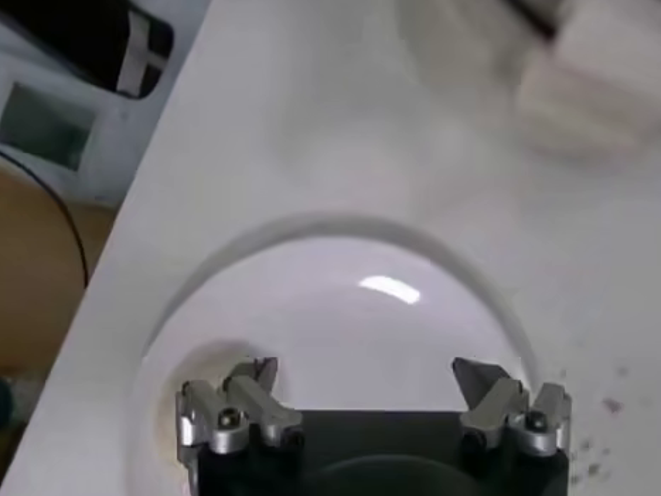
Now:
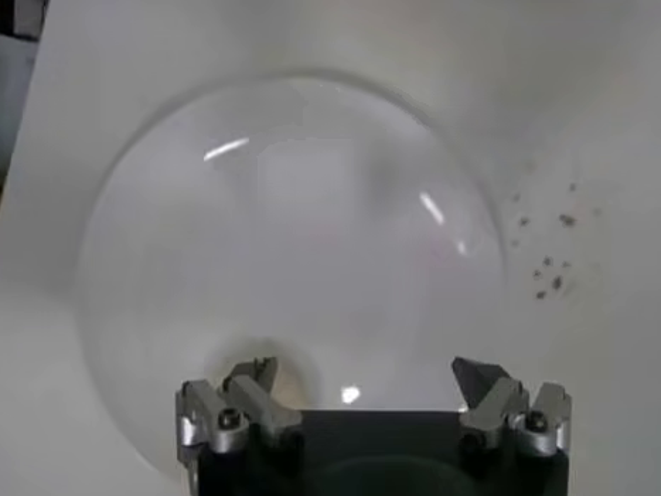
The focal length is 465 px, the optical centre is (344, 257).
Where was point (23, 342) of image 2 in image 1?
[73, 442]
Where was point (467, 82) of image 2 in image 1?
[528, 251]
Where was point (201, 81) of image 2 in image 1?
[274, 220]
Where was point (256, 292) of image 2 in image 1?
hidden
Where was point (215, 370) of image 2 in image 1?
out of view
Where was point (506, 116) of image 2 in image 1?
[562, 289]
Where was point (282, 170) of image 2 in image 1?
[335, 318]
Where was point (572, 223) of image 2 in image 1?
[616, 405]
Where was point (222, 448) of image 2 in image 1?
on the gripper
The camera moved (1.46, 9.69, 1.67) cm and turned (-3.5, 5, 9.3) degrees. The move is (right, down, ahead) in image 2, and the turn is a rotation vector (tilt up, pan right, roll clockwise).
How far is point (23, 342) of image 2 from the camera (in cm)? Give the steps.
Match in image 1: (73, 442)
Lens distortion: small
Without the rotation = (73, 442) rotated by (3.5, -5, -9.3) degrees = (57, 464)
Disparity in y = 464 − 342 = 122 px
Pixels from centre = 464 − 257 = 207 px
Depth = (focal length × move down − pixels from centre × move ahead) ÷ disparity = (465 × 9.69 − 207 × 1.67) ÷ 122 = (4505.85 − 345.69) ÷ 122 = 4160.16 ÷ 122 = 34.1 cm
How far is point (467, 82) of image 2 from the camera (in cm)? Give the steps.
Match in image 1: (528, 251)
Lens distortion: small
Without the rotation = (528, 251) rotated by (3.5, -5, -9.3) degrees = (478, 198)
Disparity in y = 198 − 82 = 116 px
Pixels from centre = 198 − 257 = -59 px
Depth = (focal length × move down − pixels from centre × move ahead) ÷ disparity = (465 × 9.69 − (-59) × 1.67) ÷ 116 = (4505.85 − (-98.53)) ÷ 116 = 4604.38 ÷ 116 = 39.7 cm
